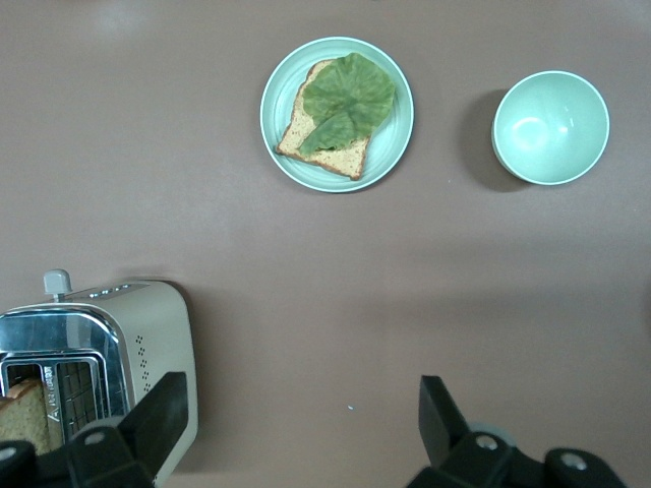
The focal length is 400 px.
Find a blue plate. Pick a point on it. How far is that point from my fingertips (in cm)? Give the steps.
Where the fingertips would meet: pixel (303, 397), depth ≈ 16.4 cm
Blue plate: pixel (390, 141), depth ≈ 52.2 cm
Forward = object depth − fingertip depth = 52.2 − 16.4 = 35.8 cm
Right of the fingertips ≈ 9.2 cm
Down from the fingertips ≈ -20.3 cm
Straight-line distance = √(forward² + right² + down²) = √(35.8² + 9.2² + (-20.3)²) = 42.2 cm
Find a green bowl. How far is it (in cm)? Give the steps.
Position in the image: (552, 122)
Edge pixels: (550, 71), (550, 184)
Span in the image = 184 − 71 = 113 px
True span ≈ 13.2 cm
Depth = focal length × true span / span in the image = 400 × 13.2 / 113 = 46.7 cm
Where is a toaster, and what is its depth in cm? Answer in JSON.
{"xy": [98, 345], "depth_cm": 38.6}
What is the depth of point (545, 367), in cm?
54.0
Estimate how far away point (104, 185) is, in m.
0.558
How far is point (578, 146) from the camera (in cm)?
48.7
